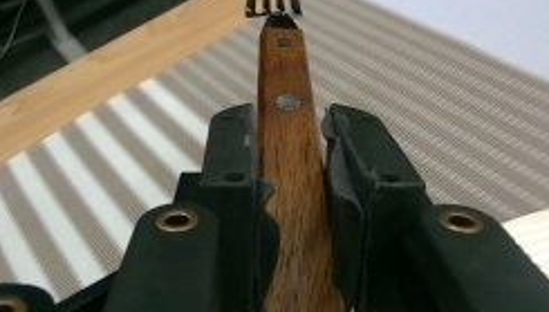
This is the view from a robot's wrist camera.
Operator: What's the camera's distance to the fork at pixel (292, 191), in centimetres? Answer in JSON.
Robot: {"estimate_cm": 10.0}
Operator: What's the camera's distance to point (509, 156), in centimetres? Answer in JSON.
Robot: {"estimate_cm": 23.6}
Operator: What's the camera's distance to point (462, 135), in centimetres? Answer in JSON.
Robot: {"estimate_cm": 24.9}
Operator: What's the camera's distance to point (303, 268), in centimetres? Answer in JSON.
Robot: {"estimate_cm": 8.8}
Operator: What's the camera's distance to point (196, 283), in centimetres? Answer in JSON.
Robot: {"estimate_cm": 6.3}
Operator: What's the camera's distance to point (52, 248), in centimetres? Answer in JSON.
Robot: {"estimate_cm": 23.0}
